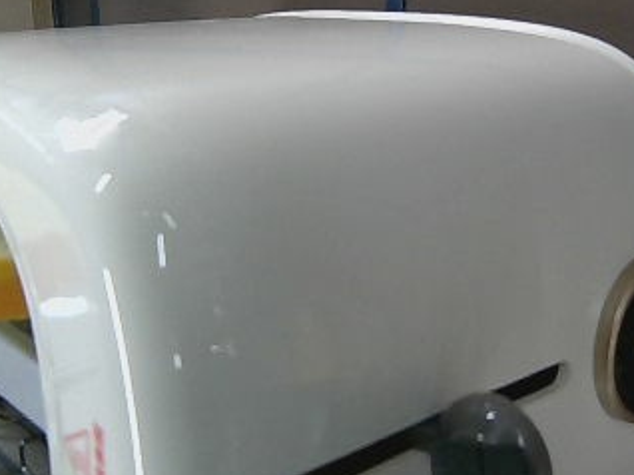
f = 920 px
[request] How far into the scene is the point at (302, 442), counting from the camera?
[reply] 15.9 centimetres or so.
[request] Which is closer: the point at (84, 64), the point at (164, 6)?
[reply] The point at (84, 64), by the look of it.
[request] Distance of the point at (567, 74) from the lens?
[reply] Depth: 21.6 centimetres.
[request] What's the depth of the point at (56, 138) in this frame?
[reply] Estimated at 16.4 centimetres.
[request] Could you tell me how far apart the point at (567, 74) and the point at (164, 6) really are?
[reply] Close to 27.4 centimetres.
